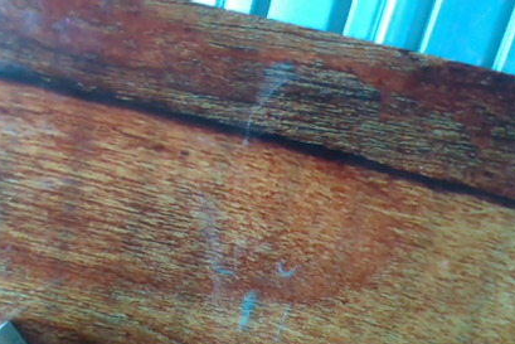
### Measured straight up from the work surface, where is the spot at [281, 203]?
Its height is 0.0 centimetres.

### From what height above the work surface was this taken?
The camera is at 31.1 centimetres.

